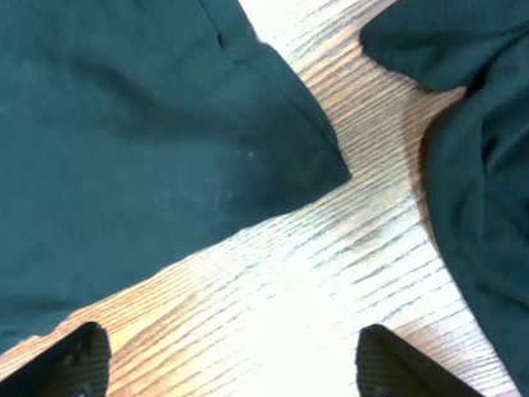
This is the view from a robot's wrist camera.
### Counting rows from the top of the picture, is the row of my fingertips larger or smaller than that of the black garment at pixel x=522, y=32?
Larger.

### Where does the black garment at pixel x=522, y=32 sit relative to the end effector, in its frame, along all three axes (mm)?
Right 121mm; up 62mm; forward 114mm.

